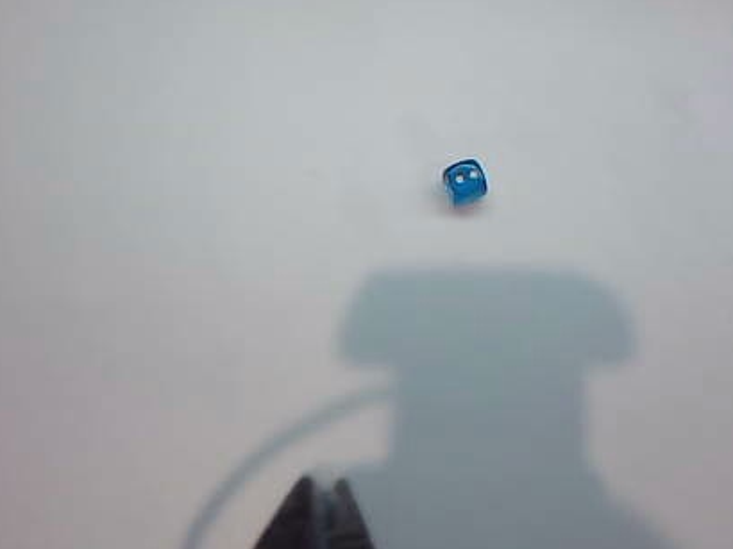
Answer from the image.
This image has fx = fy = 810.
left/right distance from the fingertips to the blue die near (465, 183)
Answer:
Right 2.7 cm.
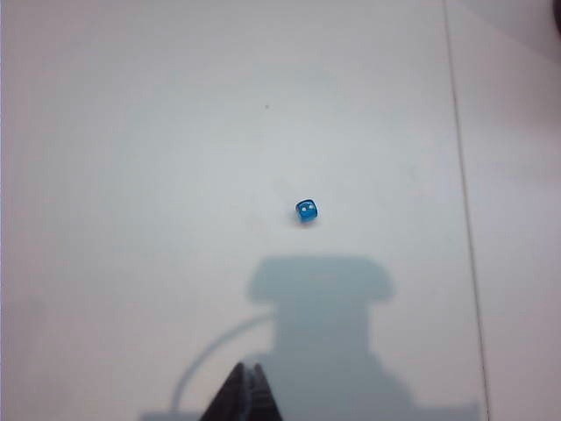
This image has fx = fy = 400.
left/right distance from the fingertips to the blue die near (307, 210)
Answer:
Right 2.0 cm.
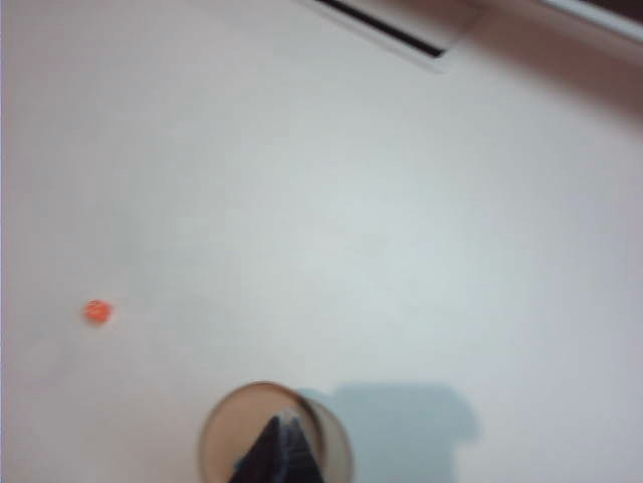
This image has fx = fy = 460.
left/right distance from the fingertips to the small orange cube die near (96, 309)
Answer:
Left 14.6 cm.
